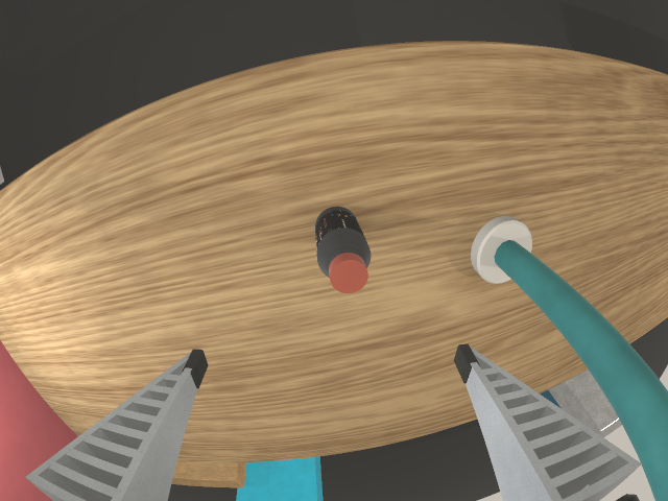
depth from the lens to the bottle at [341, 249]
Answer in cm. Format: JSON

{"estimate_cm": 24.9}

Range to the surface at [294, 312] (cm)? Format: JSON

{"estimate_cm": 38.6}

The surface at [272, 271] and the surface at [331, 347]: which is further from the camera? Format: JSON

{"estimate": "surface at [331, 347]"}

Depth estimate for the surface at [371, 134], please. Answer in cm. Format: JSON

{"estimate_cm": 30.4}

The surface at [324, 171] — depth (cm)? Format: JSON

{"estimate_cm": 31.7}

